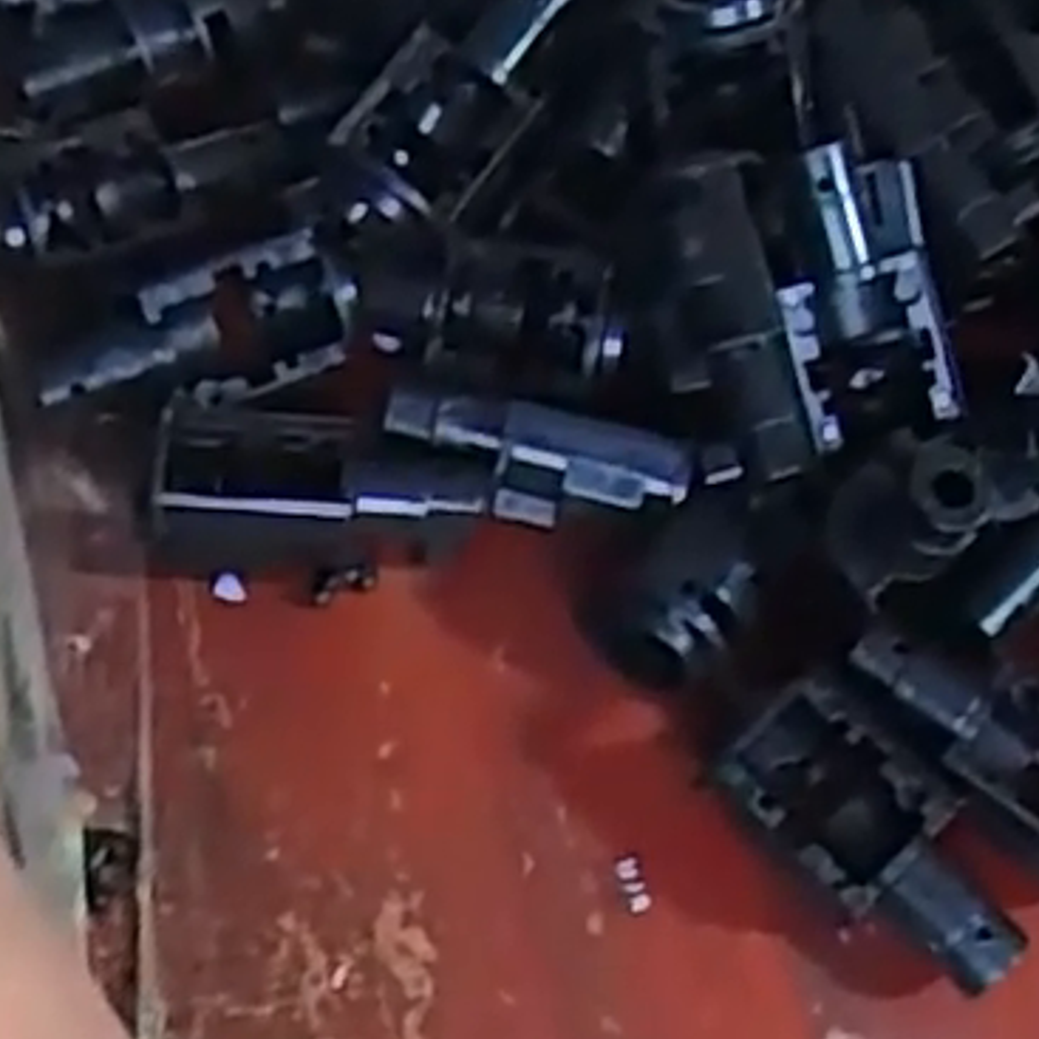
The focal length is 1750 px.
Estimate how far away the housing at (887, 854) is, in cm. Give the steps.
Opposite edges: (754, 715), (1018, 959)
Actual span ≈ 5.3 cm
Apparent span = √((1018 - 754)² + (959 - 715)²) = 359 px
Distance from the camera = focal length · actual span / apparent span = 1750 · 5.3 / 359 = 25.8 cm
